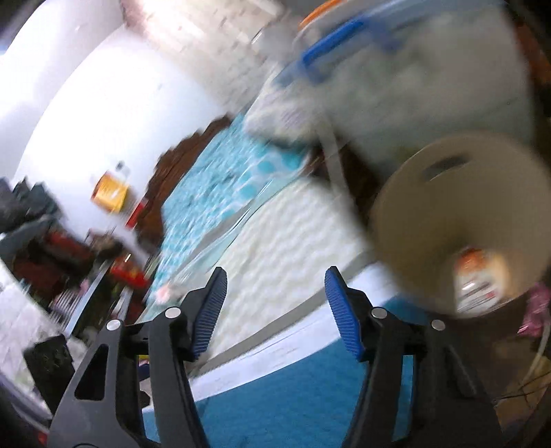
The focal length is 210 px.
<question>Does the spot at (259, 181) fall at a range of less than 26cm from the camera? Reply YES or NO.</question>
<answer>NO</answer>
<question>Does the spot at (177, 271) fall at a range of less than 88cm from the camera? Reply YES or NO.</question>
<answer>YES</answer>
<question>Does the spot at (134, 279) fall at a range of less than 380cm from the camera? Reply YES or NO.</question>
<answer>YES</answer>
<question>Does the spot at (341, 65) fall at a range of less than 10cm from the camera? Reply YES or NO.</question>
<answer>NO</answer>
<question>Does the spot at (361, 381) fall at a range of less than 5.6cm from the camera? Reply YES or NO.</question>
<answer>NO</answer>
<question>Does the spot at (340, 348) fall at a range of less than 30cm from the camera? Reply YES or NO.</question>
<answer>YES</answer>
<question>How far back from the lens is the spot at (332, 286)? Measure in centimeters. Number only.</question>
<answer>10</answer>
